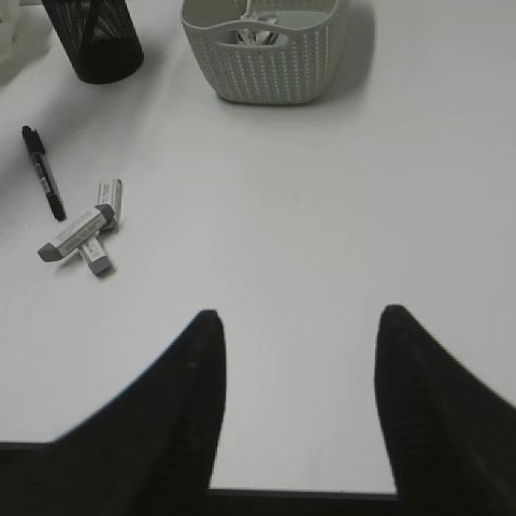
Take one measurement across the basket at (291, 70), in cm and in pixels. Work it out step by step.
True span: about 13.9 cm
Edges: (194, 52), (341, 52)
Span in pixels = 341 - 194 = 147 px
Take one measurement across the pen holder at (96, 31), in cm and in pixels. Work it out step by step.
True span: about 7.4 cm
Edges: (64, 47), (130, 20)
Span in pixels = sqrt((130 - 64)^2 + (47 - 20)^2) = 71 px
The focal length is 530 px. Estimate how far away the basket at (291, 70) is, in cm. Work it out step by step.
Distance from the camera = focal length * true span / span in pixels = 530 * 13.9 / 147 = 50.1 cm
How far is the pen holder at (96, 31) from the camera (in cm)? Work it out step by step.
Distance from the camera = focal length * true span / span in pixels = 530 * 7.4 / 71 = 55.2 cm
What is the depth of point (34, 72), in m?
0.60
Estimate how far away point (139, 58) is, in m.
0.60
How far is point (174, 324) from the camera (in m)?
0.39
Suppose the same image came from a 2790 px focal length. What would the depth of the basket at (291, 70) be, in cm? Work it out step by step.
Distance from the camera = focal length * true span / span in pixels = 2790 * 13.9 / 147 = 263.8 cm
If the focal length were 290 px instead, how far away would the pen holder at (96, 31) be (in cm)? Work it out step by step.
Distance from the camera = focal length * true span / span in pixels = 290 * 7.4 / 71 = 30.2 cm
